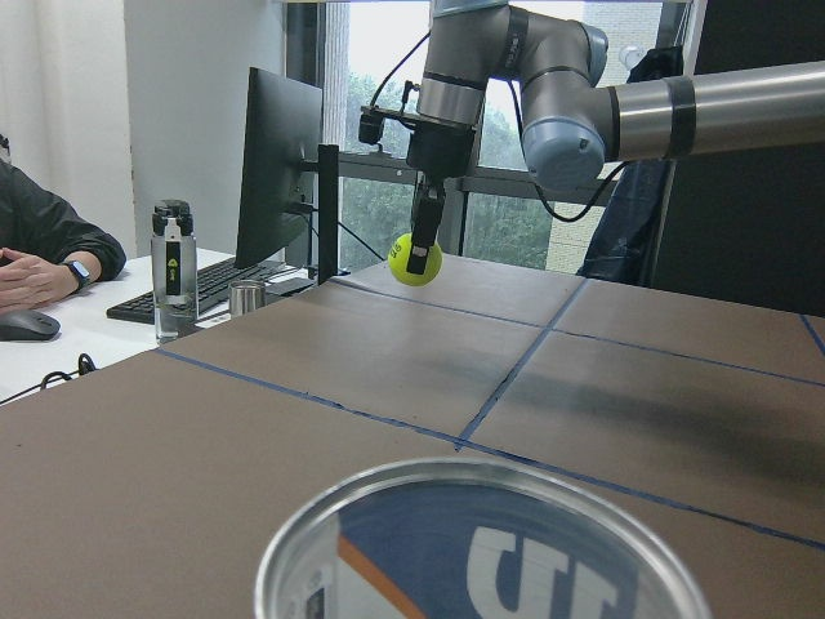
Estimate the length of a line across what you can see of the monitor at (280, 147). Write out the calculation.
Real span ≈ 31.3 cm
Opposite edges: (273, 253), (286, 78)
Span in the image = sqrt((286 - 273)^2 + (253 - 78)^2) = 175 px
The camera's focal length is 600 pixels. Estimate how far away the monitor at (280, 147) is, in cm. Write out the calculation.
Distance = focal length * real span / span in the image = 600 * 31.3 / 175 = 107.3 cm
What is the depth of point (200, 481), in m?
0.479
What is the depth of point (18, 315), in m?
0.993
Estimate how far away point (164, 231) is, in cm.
94.4
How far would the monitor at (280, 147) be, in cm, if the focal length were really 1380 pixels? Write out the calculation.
Distance = focal length * real span / span in the image = 1380 * 31.3 / 175 = 246.8 cm
